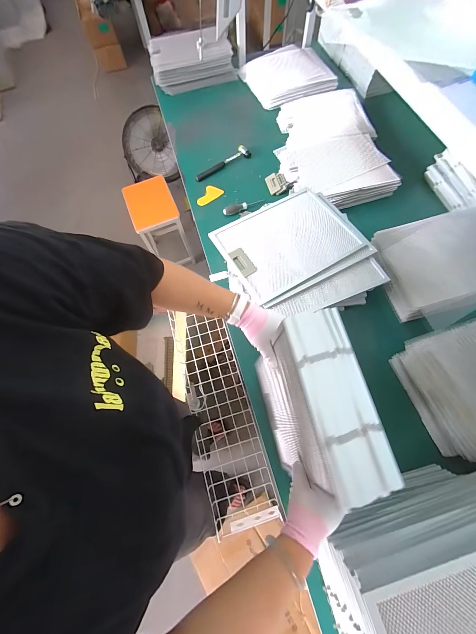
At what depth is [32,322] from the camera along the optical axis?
0.216m

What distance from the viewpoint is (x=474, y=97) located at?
17.08 inches

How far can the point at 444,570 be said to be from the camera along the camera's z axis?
0.283m

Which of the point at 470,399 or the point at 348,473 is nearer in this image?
the point at 348,473

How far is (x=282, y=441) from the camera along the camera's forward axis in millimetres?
609

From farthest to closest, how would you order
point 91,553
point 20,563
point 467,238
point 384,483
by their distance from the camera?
point 467,238
point 384,483
point 91,553
point 20,563

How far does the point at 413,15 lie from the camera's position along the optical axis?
524mm

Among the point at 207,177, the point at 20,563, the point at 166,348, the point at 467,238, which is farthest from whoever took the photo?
the point at 166,348

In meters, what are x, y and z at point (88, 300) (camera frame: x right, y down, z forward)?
(-0.164, -0.018, 0.287)

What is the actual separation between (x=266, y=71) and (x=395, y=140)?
0.659 metres

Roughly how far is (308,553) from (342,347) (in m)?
0.297

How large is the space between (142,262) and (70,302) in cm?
17.6

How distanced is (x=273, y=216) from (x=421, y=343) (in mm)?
510

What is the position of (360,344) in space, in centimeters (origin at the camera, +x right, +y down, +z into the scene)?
(37.2, 8.3, 79.5)

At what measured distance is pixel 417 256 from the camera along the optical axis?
0.711m

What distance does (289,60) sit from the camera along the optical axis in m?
1.129

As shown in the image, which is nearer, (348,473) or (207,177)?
(348,473)

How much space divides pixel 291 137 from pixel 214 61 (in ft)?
1.738

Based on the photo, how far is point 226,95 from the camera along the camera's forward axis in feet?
3.999

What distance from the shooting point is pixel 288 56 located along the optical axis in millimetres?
1132

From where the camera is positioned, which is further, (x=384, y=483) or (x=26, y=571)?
(x=384, y=483)

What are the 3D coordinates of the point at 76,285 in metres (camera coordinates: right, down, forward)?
(-0.164, -0.032, 0.267)

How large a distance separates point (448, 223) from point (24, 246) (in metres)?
0.939
